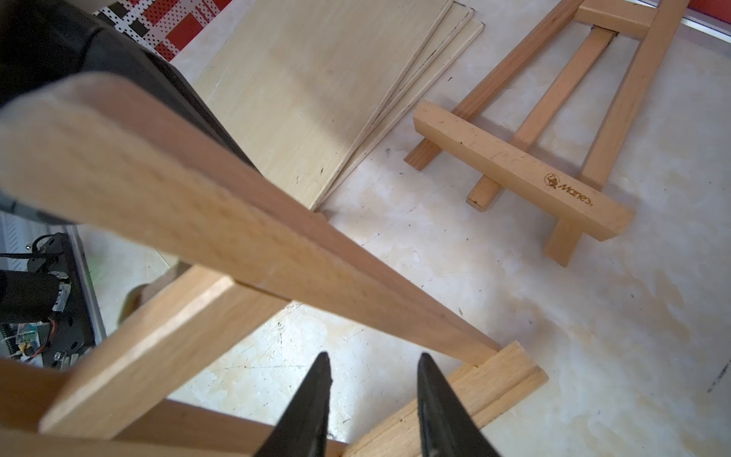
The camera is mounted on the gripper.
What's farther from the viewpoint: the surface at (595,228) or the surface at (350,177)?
the surface at (350,177)

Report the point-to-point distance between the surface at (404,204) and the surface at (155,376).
24.5 cm

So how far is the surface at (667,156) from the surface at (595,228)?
11.7 cm

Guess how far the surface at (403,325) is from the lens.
10.2 cm

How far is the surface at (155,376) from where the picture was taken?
6.5 cm

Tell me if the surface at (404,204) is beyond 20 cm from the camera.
yes

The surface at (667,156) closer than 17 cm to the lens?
no

